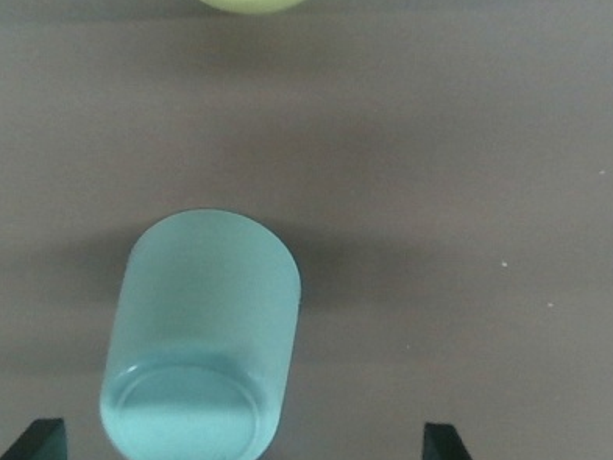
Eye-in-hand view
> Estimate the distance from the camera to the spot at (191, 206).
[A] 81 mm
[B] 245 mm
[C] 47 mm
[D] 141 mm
[B]
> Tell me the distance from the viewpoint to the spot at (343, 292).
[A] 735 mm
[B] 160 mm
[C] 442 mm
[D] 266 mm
[D]
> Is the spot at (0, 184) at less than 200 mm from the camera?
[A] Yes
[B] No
[B]
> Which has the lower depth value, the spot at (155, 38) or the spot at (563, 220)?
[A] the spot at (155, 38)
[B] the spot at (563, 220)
[A]
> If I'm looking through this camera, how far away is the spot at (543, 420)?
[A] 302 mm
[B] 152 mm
[A]
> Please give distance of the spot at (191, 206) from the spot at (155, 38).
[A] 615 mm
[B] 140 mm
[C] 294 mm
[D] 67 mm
[D]
